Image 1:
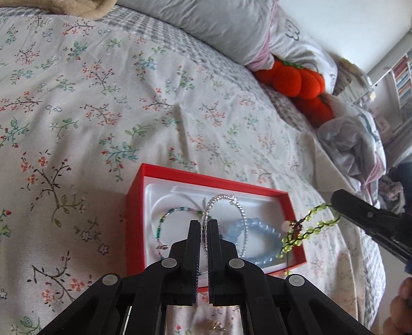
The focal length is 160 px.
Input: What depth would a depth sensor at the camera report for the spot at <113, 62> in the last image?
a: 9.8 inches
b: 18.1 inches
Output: a
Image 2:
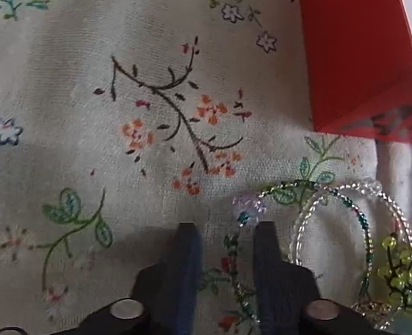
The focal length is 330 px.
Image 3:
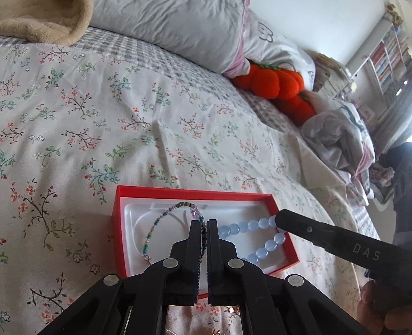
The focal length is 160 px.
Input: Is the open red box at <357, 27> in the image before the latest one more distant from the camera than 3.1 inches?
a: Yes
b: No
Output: a
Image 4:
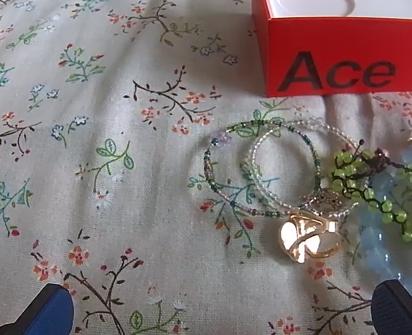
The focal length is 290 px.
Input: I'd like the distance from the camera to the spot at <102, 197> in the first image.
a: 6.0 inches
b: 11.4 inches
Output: a
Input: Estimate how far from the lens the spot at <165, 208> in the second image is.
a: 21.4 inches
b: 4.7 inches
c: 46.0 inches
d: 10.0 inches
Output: b
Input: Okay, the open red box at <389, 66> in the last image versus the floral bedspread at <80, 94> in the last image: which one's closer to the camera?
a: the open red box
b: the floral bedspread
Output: a
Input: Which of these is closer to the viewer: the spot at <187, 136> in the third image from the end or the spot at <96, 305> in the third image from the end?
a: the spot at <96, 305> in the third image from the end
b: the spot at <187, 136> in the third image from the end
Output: a
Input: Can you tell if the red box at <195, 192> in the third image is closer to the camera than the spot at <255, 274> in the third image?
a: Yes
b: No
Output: b
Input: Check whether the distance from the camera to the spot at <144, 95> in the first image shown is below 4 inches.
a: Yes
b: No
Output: b
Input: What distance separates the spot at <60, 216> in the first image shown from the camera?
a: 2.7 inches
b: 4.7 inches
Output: b
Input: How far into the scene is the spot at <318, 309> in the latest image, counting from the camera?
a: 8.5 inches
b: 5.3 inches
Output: b
